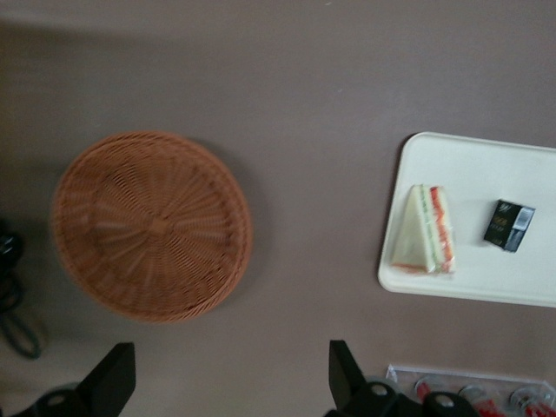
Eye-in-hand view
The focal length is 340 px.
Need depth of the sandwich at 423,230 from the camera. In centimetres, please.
53.7
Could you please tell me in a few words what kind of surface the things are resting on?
A plain, smooth greyish surface
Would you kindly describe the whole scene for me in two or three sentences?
A round brown wicker basket sits on the left, and a cream tray holding a sandwich wedge and a small black box is on the right. Two dark gripper fingers reach in at the bottom, near a clear package with red and silver items. Something black with a cable is at the left edge.
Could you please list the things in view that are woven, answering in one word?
Basket
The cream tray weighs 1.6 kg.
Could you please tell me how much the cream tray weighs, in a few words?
1.6 kg
